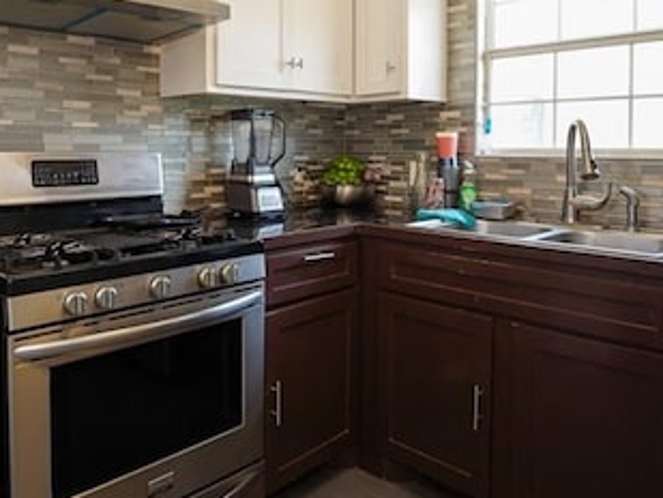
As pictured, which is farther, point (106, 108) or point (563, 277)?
point (106, 108)

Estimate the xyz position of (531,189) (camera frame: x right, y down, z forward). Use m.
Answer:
(0.78, -0.24, 2.60)

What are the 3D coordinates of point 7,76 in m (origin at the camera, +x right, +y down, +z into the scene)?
(-1.06, -0.56, 2.01)

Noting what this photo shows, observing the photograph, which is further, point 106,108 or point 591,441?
point 106,108

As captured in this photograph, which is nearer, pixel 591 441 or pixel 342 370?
pixel 591 441

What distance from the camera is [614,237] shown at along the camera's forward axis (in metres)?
2.29

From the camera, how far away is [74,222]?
2.12 m

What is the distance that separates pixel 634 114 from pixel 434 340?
1.12 meters

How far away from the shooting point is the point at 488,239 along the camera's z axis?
201cm

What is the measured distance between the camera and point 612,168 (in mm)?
2399

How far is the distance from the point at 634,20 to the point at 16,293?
2258 millimetres

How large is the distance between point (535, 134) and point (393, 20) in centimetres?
74

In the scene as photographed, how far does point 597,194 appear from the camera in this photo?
94.7 inches

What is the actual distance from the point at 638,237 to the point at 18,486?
1.99 meters

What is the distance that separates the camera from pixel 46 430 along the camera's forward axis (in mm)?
1502

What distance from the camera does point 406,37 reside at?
8.47 feet

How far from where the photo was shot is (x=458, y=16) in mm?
2773

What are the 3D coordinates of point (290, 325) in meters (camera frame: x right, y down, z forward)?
(-0.14, 0.25, 2.16)

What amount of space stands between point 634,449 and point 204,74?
175cm

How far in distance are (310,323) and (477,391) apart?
583 millimetres

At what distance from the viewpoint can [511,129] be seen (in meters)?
2.73
